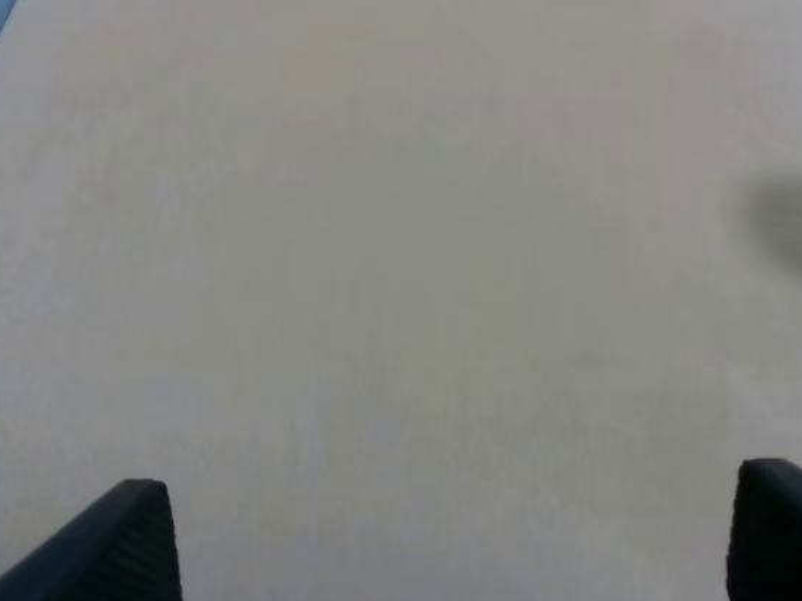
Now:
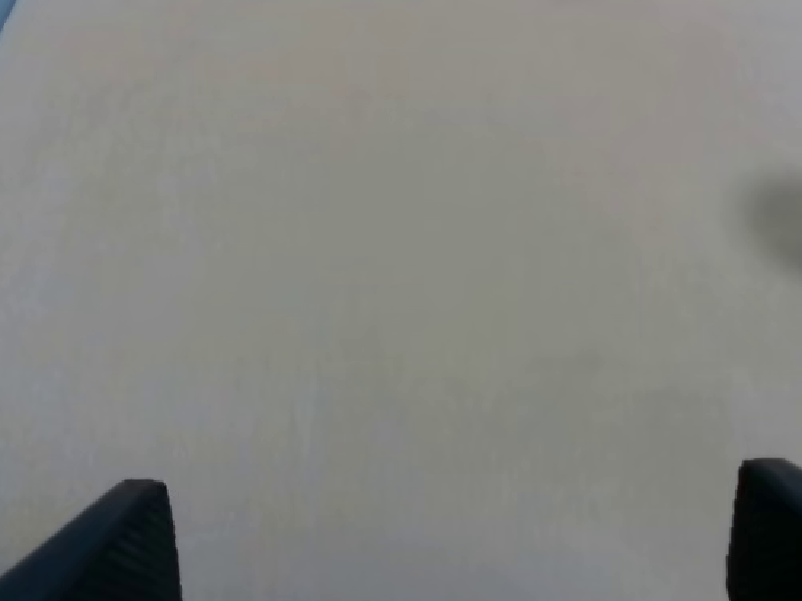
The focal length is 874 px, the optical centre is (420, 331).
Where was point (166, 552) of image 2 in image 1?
on the gripper
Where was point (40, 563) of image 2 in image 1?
on the gripper
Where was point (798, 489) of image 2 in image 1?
on the gripper
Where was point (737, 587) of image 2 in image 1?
on the gripper
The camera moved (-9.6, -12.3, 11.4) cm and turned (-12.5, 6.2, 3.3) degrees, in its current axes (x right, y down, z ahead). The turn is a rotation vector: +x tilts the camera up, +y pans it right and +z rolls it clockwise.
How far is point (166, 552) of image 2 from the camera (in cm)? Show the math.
Same point in image 1: it moves with the camera, so can't triangulate
Estimated depth ≈ 11.7 cm
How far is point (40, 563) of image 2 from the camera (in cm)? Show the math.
Same point in image 1: it moves with the camera, so can't triangulate
Estimated depth ≈ 9.4 cm
